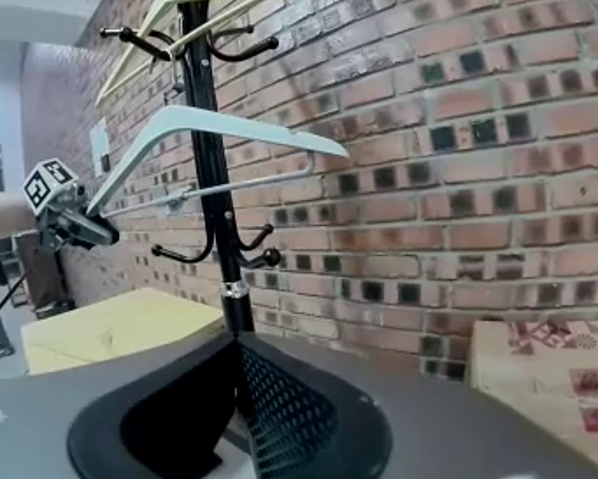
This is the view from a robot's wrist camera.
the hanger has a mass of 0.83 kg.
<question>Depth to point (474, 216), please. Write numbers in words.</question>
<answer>forty-seven centimetres</answer>
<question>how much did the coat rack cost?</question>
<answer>i can't tell the price of the coat rack from a photo.</answer>
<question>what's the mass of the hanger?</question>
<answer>0.83 kg</answer>
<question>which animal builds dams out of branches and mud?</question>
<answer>a beaver</answer>
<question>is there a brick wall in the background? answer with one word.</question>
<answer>yes</answer>
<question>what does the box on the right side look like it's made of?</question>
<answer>it looks like it's made of cardboard.</answer>
